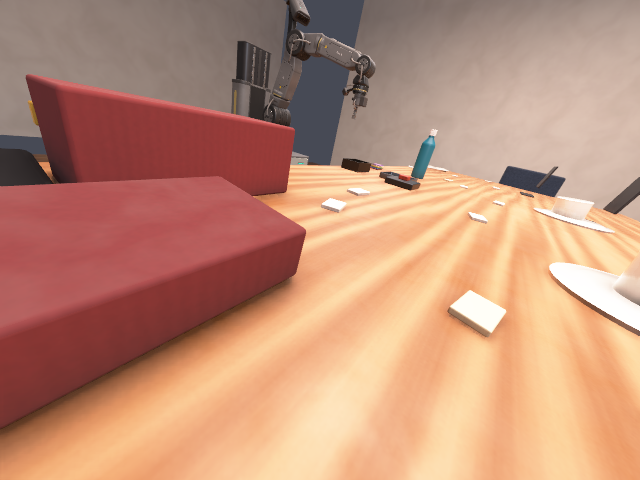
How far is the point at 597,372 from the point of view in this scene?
191 millimetres

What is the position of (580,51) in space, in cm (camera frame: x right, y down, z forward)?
(310.1, -224.4, 283.2)

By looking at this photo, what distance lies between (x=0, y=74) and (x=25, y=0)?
89.7 cm

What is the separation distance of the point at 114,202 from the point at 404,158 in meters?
4.689

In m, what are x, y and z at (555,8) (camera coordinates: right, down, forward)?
(2.841, -2.792, 2.869)

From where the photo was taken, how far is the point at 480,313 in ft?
0.718

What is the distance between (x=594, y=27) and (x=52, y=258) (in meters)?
4.858

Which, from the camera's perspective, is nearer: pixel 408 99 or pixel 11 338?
pixel 11 338

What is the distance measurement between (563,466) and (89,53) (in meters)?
5.305

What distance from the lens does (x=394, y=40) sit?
3960mm

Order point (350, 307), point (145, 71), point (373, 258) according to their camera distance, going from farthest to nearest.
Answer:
point (145, 71), point (373, 258), point (350, 307)

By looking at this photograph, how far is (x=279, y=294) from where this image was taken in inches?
7.86

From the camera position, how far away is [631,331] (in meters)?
0.258

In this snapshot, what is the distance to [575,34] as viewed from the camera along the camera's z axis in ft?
9.268

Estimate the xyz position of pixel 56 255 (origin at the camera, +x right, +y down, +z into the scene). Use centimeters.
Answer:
(-12.2, 0.7, 11.0)

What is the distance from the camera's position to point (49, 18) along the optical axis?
292.4cm

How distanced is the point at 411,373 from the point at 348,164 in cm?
88.6

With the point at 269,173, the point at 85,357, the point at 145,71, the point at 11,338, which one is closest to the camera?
the point at 11,338

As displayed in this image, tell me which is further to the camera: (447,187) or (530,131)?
(530,131)

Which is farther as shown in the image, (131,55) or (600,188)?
(131,55)

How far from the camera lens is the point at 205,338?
0.149 meters

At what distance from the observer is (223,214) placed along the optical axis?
18.3 cm

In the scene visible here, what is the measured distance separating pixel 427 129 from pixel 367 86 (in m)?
3.551
